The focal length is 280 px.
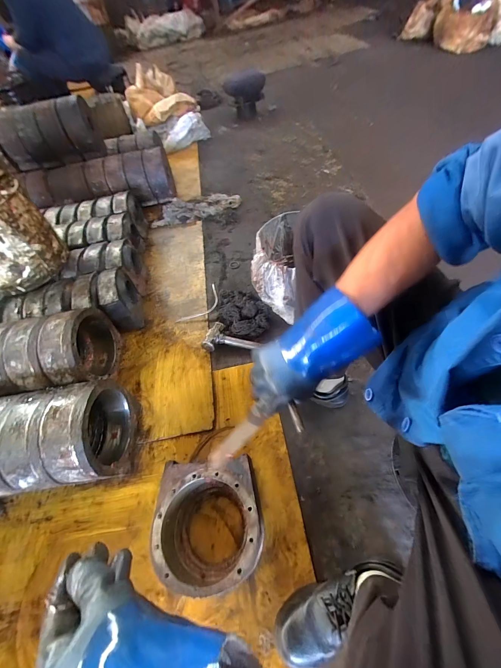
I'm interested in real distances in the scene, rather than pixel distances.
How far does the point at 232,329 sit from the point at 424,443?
0.68 metres

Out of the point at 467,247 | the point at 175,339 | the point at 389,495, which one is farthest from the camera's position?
the point at 175,339

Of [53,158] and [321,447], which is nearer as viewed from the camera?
[321,447]

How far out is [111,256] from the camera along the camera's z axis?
0.97 metres

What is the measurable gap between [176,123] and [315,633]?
250.8 cm

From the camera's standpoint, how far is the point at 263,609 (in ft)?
1.83

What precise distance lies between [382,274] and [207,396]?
0.61m

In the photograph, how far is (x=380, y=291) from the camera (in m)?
0.37

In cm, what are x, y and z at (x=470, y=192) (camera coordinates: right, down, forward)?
(23.6, -15.2, 29.7)

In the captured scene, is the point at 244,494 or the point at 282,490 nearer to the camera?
the point at 244,494

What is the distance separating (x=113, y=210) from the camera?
1.14 meters

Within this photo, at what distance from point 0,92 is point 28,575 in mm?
2286

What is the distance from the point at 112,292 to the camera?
856mm

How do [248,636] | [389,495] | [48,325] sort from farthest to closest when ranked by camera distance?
[48,325], [389,495], [248,636]

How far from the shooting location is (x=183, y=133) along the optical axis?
1.94 metres

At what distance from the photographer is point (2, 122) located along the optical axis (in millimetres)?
1079

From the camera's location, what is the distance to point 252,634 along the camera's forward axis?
0.54m

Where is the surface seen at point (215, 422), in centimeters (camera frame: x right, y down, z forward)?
(-9.9, 25.2, 78.4)

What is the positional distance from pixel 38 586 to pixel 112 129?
2208mm

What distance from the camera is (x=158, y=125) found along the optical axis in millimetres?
1837

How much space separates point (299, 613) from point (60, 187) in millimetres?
1739

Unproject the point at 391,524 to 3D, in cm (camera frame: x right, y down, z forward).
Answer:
(30.7, 41.6, 60.4)
